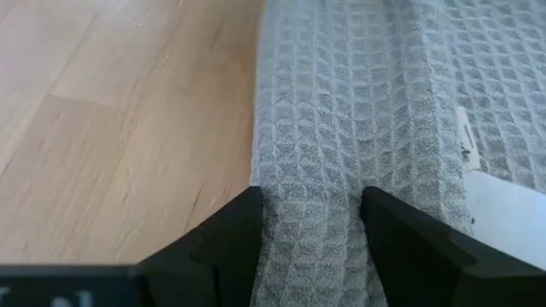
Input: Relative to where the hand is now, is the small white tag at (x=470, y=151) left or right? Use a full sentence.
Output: Horizontally, the small white tag at (x=470, y=151) is offset from the gripper to the right.
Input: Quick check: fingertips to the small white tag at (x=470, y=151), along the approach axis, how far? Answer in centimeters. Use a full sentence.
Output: The forward distance from the fingertips along the approach axis to the small white tag at (x=470, y=151) is 2.3 centimeters.
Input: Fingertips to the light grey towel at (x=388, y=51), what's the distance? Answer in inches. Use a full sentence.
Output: The light grey towel at (x=388, y=51) lies roughly 3.2 inches from the fingertips.
